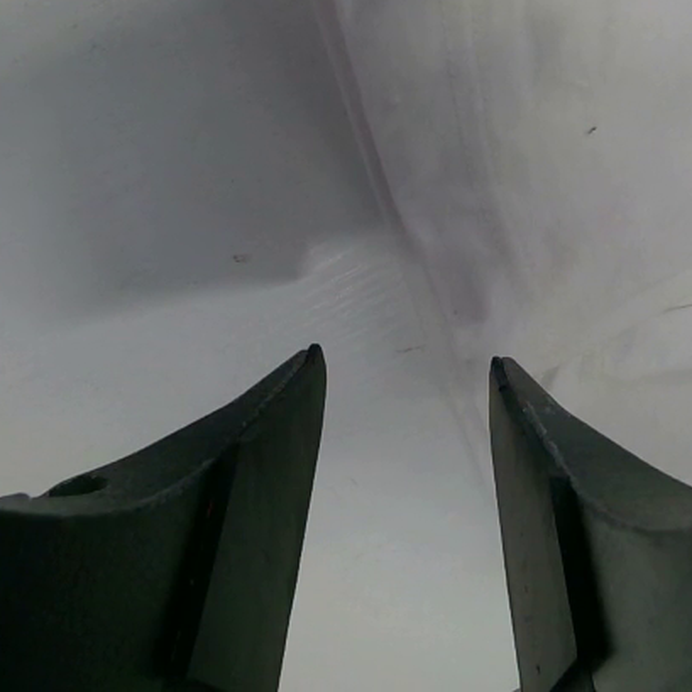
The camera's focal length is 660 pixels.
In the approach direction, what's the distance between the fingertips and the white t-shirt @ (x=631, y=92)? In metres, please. 0.058 metres
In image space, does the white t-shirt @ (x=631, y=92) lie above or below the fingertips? Above
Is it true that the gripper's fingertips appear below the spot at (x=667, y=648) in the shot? No
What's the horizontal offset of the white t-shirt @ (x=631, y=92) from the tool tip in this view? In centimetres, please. Right by 5.4 centimetres
